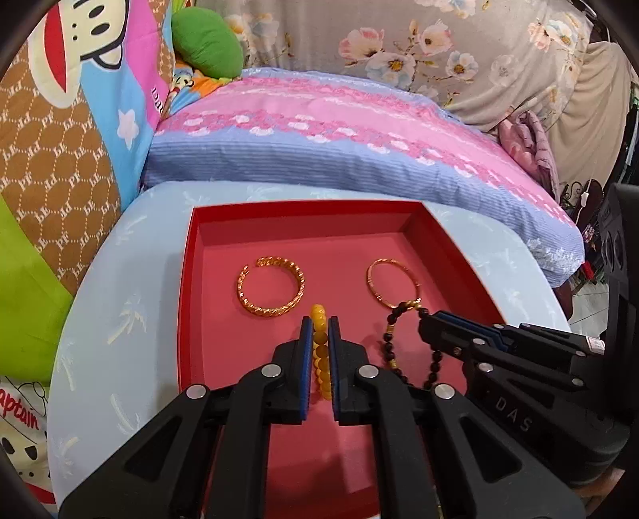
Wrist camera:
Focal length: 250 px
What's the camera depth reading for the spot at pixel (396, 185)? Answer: 376 mm
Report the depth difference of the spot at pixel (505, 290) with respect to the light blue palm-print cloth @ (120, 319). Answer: 101 mm
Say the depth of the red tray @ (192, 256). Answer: 173 mm
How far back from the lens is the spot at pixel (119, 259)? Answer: 195 mm
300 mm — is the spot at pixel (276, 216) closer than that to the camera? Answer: yes
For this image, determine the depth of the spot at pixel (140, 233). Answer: 223 mm
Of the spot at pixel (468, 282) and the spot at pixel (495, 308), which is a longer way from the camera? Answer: the spot at pixel (468, 282)
